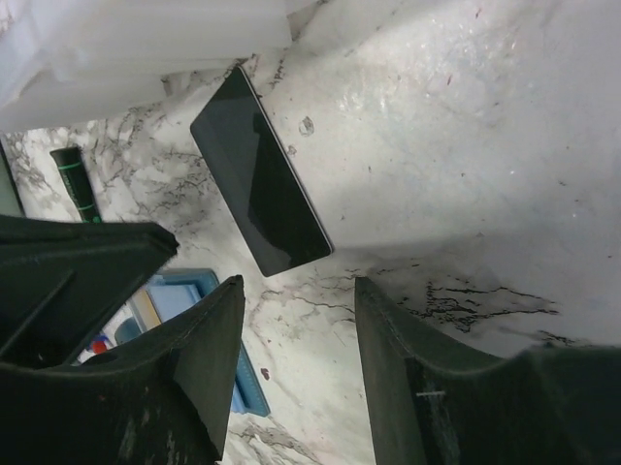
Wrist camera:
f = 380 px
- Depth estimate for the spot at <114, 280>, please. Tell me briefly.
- The z-distance from the camera to the spot at <114, 280> is 155 mm.
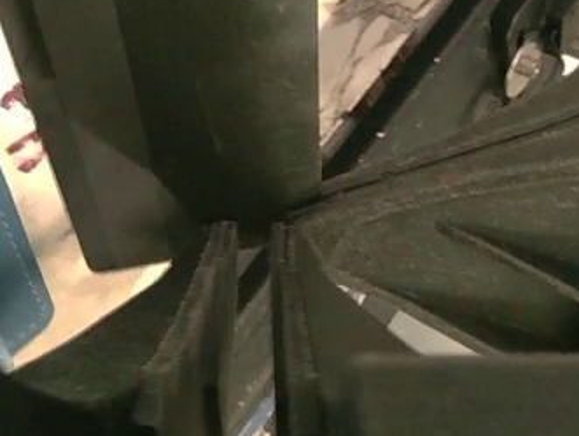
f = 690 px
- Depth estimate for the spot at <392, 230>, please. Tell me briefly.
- The z-distance from the camera to the spot at <392, 230> is 149 mm.
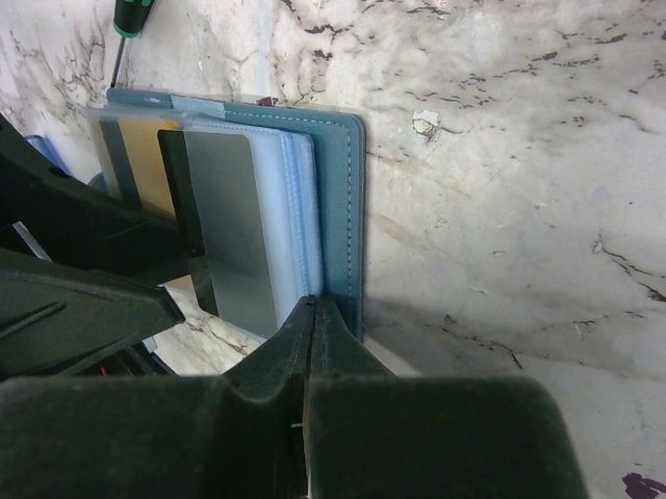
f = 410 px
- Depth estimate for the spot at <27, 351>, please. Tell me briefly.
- The z-distance from the camera to the spot at <27, 351> is 141 mm.
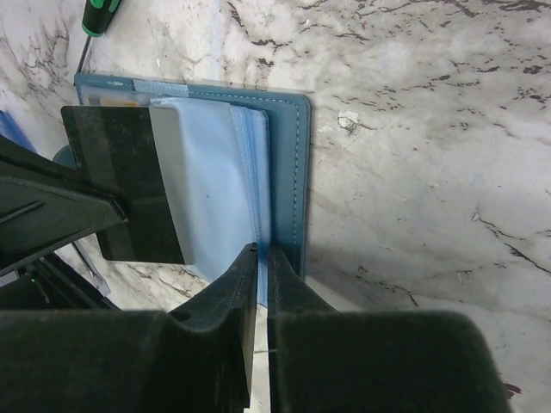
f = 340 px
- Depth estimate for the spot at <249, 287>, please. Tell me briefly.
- The z-distance from the camera to the spot at <249, 287> is 116 mm.
